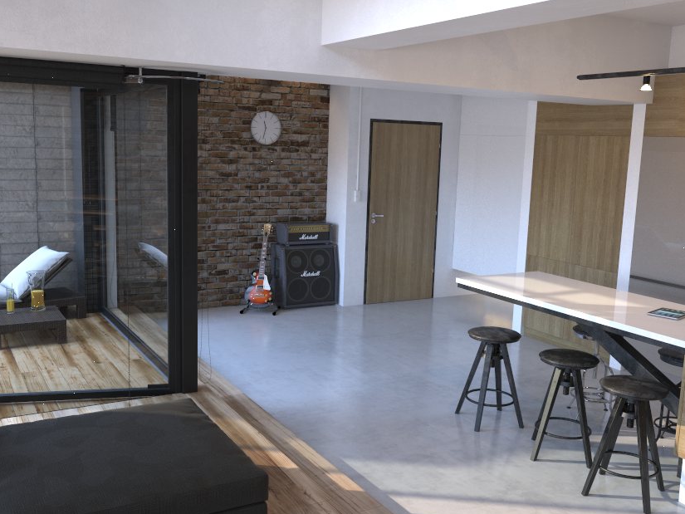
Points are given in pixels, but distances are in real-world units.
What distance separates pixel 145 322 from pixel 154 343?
150 mm

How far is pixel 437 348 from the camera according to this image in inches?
268

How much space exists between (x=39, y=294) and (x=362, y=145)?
4.47m

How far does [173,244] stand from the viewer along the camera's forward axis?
185 inches

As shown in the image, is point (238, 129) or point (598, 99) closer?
point (598, 99)

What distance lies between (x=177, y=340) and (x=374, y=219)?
408 cm

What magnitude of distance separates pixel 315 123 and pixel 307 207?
0.96 meters

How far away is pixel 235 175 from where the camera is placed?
8048mm

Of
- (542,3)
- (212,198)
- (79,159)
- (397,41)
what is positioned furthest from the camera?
(212,198)

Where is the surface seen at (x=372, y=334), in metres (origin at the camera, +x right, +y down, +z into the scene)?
(0.30, 0.76, 7.25)

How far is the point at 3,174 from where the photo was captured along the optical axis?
14.5 ft

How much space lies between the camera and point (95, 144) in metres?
4.51

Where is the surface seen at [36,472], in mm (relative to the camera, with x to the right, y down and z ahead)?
(-1171, 828, 2840)

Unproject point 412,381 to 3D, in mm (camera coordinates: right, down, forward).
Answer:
(555, 990, 5836)

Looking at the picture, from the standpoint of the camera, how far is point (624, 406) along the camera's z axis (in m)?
4.01

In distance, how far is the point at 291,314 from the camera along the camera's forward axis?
7.97 meters

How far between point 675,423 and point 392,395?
195 cm

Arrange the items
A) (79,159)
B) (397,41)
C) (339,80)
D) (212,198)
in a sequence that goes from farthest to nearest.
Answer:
1. (212,198)
2. (339,80)
3. (79,159)
4. (397,41)

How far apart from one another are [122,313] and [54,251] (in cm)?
56

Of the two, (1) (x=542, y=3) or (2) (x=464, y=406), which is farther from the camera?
(2) (x=464, y=406)

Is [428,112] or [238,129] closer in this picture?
[238,129]

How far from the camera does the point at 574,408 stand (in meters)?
5.34

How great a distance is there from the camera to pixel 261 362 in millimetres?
6219
